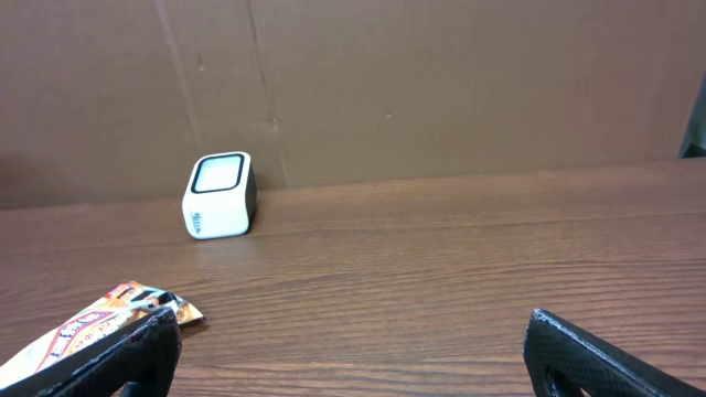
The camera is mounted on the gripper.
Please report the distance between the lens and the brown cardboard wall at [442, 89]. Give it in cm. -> ~56.4 centimetres.
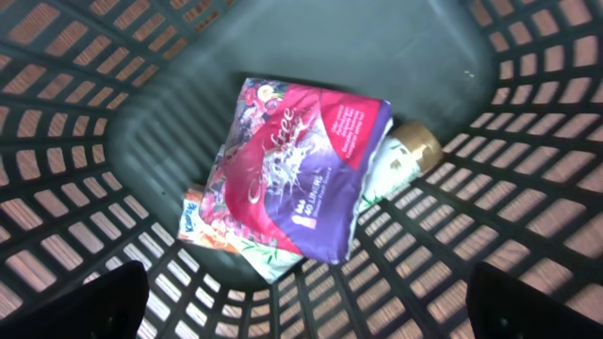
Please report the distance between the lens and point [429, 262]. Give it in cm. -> ~20.5 centimetres.
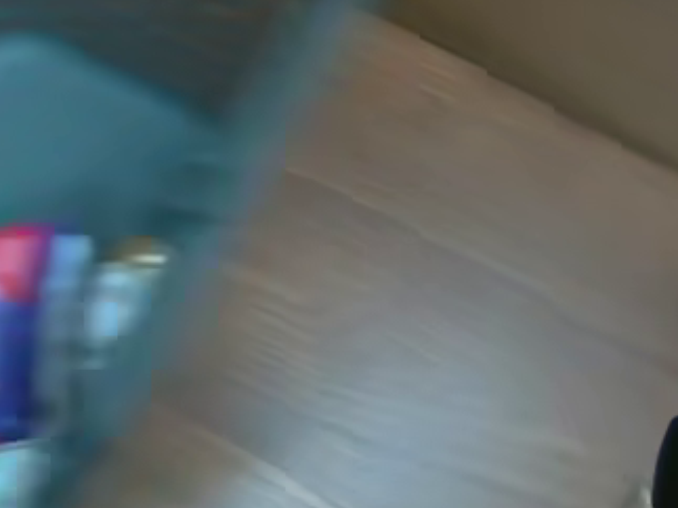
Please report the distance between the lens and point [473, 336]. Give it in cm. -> ~54.3 centimetres.
